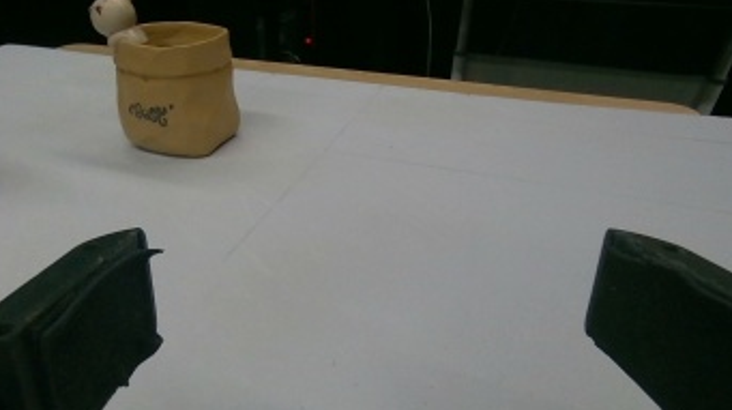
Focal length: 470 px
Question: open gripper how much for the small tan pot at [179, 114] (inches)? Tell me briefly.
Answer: The small tan pot at [179, 114] is approximately 3.0 inches in width.

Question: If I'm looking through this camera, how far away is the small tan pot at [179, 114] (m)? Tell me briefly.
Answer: From the lens, the small tan pot at [179, 114] is about 0.309 meters away.

